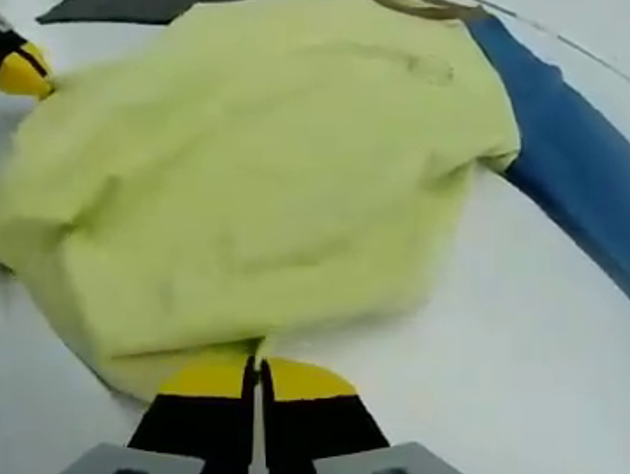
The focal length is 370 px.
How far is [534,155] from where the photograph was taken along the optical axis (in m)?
0.192

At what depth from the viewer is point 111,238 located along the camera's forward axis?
6.34 inches

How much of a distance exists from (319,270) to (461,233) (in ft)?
0.244

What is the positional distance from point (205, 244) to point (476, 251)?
0.125 m

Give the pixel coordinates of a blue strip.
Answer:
[618, 221]

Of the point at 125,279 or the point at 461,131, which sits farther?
the point at 461,131

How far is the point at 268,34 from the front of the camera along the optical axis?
0.258m

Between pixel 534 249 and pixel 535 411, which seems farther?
pixel 534 249

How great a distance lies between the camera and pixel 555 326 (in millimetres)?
143

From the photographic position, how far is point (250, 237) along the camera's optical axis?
15.8 centimetres

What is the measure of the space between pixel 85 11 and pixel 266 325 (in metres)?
0.480

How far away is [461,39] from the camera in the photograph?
0.267 meters

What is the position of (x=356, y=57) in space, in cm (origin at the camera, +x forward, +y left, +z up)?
(24.4, -3.3, 12.7)

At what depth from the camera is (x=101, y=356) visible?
0.131m

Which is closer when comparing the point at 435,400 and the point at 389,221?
the point at 435,400

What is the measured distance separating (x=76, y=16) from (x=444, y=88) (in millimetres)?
449

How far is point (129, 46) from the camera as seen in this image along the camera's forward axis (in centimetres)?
28.3

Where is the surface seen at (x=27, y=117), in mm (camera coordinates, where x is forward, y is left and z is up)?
(219, 226, 91)
